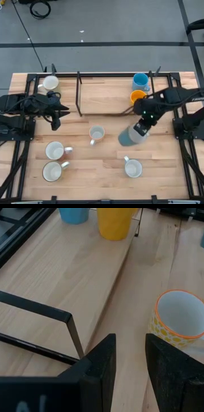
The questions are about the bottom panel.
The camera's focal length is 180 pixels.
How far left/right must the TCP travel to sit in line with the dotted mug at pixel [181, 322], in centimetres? Should be 10.0 centimetres to the right.
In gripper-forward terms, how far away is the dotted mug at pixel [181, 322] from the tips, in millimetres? Approximately 195 millimetres.
